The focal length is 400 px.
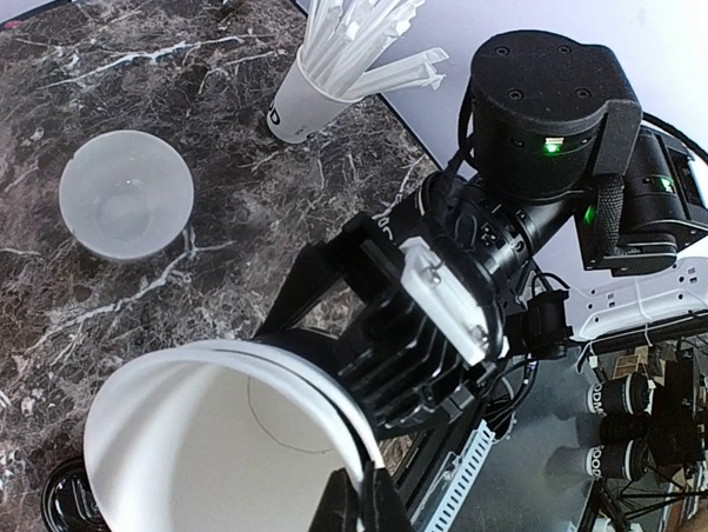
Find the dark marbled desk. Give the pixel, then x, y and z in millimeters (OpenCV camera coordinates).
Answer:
[221, 58], at (-169, -267, 453)

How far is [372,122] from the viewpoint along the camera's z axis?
571 millimetres

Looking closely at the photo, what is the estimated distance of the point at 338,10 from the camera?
289 mm

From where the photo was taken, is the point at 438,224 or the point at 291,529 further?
the point at 438,224

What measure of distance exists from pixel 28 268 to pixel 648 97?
75.7 centimetres

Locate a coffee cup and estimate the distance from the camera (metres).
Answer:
[221, 459], 0.121 metres

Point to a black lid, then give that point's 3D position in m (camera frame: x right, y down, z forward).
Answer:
(67, 518), at (-0.224, 0.197, 0.217)

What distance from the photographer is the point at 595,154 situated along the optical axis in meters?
0.150

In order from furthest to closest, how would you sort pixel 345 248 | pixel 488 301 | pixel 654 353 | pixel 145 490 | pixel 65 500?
pixel 654 353 → pixel 65 500 → pixel 345 248 → pixel 488 301 → pixel 145 490

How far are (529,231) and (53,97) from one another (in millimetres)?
454

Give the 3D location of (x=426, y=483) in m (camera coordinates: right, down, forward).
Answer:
(0.089, 0.266, 0.442)

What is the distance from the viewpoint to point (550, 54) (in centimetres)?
13.7

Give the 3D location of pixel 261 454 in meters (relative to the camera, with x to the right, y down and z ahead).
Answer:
(-0.031, 0.064, 0.125)

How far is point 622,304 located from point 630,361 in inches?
118.65

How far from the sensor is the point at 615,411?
0.661 meters

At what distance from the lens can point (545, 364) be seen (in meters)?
0.649

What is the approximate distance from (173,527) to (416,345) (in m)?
0.096

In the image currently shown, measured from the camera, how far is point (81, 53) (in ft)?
1.133

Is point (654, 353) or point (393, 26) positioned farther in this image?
point (654, 353)

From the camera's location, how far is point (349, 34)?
0.907 ft

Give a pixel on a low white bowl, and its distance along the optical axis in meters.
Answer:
(127, 193), 0.334 meters
